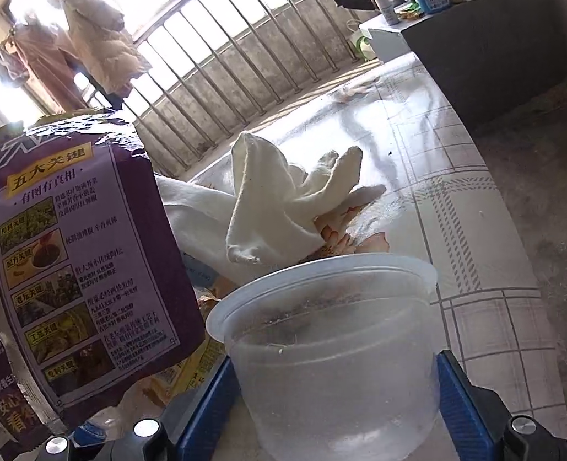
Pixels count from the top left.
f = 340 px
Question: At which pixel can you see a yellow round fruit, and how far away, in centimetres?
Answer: I can't see the yellow round fruit here.

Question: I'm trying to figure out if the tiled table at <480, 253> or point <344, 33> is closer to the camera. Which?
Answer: The tiled table at <480, 253> is closer to the camera.

